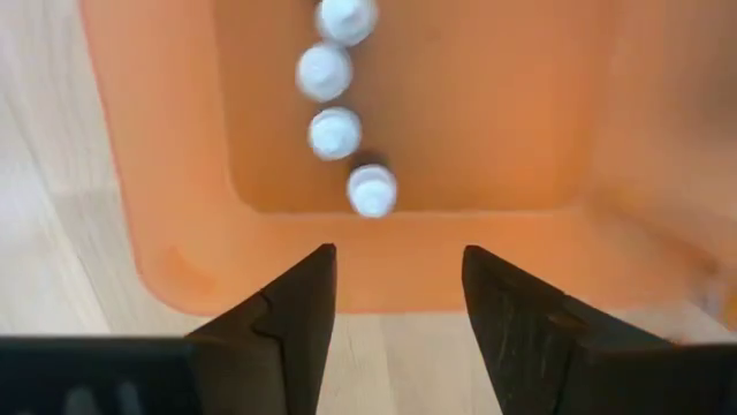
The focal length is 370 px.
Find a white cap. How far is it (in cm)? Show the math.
Location: (372, 182)
Edges: (372, 165), (372, 217)
Size in the image = 217 - 165 = 52 px
Real size ~ 2.1 cm
Depth = focal length * real size / size in the image = 370 * 2.1 / 52 = 14.9 cm
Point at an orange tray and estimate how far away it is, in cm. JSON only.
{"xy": [546, 127], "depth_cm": 17.3}
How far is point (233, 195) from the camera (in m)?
0.176
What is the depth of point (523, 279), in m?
0.082
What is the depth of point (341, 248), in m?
0.180
